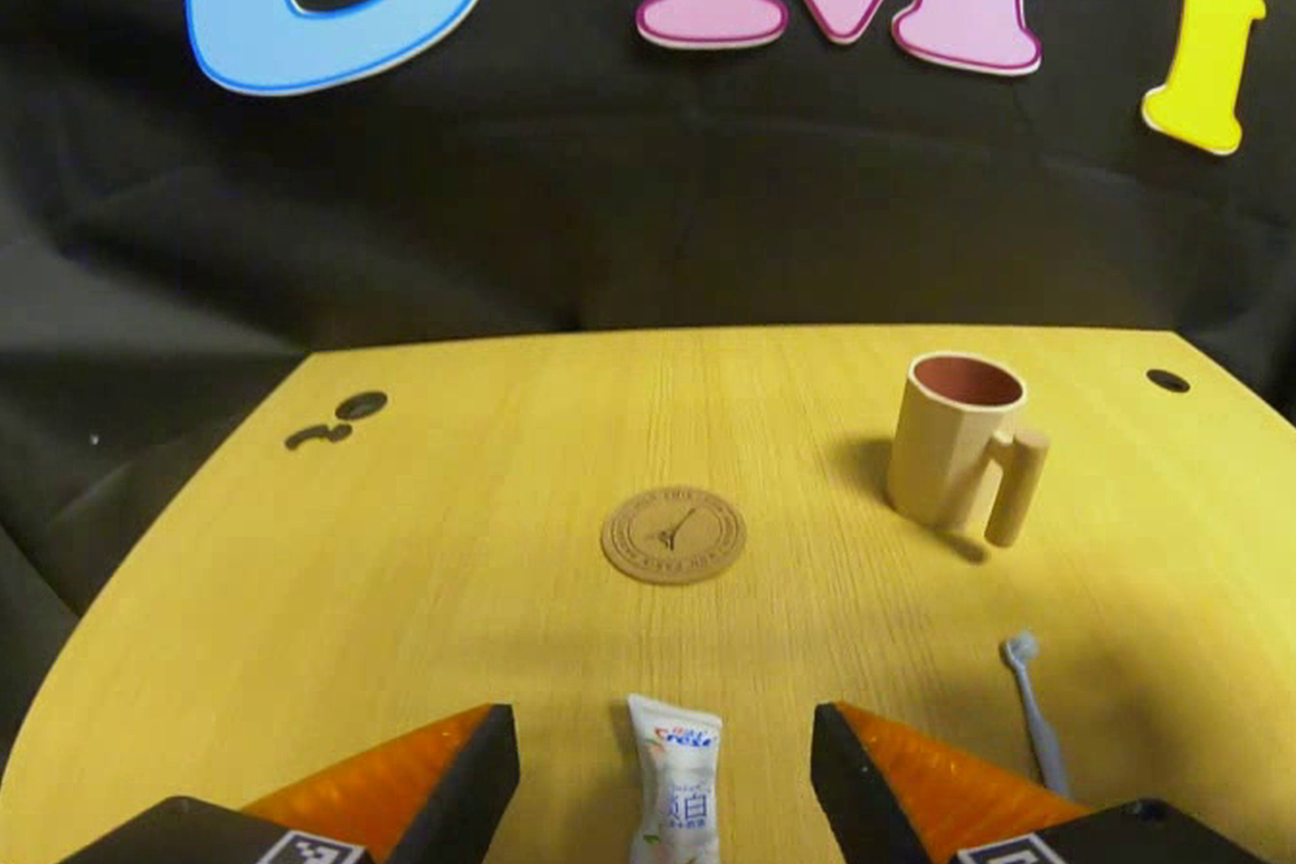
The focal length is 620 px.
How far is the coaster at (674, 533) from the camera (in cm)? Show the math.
Physical size ≈ 8.8 cm
Edge pixels: (602, 544), (743, 528)
Size in pixels = sqrt((743 - 602)^2 + (544 - 528)^2) = 142 px
Depth = focal length * physical size / size in pixels = 620 * 8.8 / 142 = 38.4 cm
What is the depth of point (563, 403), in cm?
51.3
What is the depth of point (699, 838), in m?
0.202
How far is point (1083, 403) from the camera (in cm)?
48.7
